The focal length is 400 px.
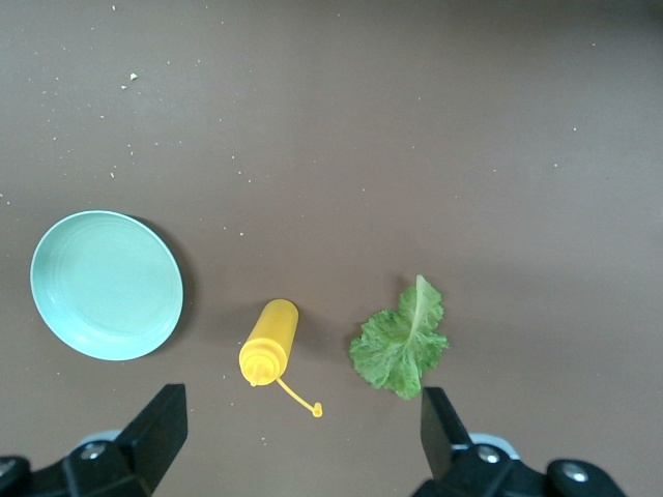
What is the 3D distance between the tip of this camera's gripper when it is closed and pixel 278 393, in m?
0.415

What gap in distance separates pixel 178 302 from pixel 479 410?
1.386 ft

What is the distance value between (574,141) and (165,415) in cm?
50.9

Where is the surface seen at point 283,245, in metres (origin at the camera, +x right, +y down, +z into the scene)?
(-0.064, -0.006, 0.508)

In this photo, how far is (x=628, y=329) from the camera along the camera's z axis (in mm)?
506

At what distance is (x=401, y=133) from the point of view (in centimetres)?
47.5

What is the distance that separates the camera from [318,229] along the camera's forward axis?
501mm

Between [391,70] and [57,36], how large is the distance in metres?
0.397

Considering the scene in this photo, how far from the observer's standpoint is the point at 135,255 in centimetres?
51.5

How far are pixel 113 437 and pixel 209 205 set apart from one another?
0.414 m

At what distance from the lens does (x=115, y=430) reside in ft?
1.881

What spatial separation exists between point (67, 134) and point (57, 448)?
45.2cm

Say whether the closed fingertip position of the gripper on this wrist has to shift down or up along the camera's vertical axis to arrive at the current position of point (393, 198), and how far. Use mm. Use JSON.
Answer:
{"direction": "up", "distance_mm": 123}

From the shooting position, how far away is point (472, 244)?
49.6cm

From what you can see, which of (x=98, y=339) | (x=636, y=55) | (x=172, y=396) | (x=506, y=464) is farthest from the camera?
(x=98, y=339)

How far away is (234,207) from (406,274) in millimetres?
232

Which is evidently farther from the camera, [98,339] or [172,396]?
[98,339]

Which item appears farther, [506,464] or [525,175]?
[525,175]

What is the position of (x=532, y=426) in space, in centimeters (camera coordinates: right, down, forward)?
(27.0, 23.9, 53.9)

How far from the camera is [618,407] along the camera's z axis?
1.731ft

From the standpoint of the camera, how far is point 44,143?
49.7cm

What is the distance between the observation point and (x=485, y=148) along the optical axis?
0.473 m

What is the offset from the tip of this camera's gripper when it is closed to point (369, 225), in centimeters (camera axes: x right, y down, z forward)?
(5.4, -9.1, 33.4)

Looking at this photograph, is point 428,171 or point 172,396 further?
point 428,171

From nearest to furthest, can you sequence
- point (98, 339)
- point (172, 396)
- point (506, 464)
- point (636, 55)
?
point (506, 464) → point (172, 396) → point (636, 55) → point (98, 339)

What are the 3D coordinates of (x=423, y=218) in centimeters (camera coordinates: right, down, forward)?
(10.9, -3.8, 49.3)

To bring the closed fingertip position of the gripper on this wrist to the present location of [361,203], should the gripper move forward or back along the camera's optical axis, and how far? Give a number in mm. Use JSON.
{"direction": "forward", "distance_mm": 329}
